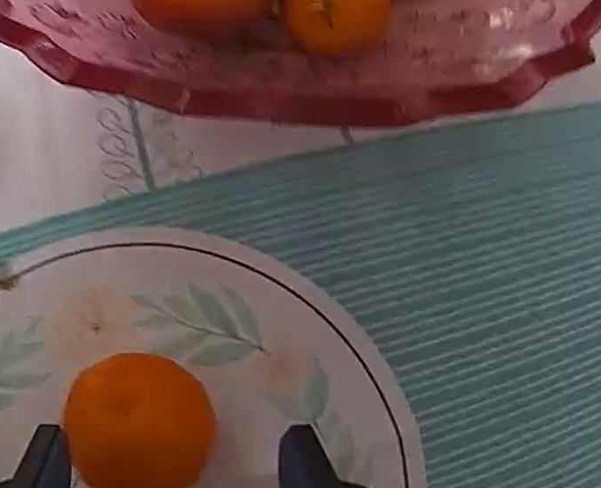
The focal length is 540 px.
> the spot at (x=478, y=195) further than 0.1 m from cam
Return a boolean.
true
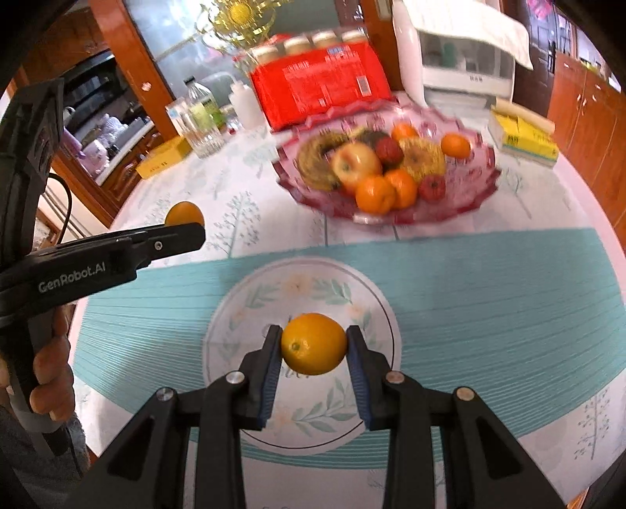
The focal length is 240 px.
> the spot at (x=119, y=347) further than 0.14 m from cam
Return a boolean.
true
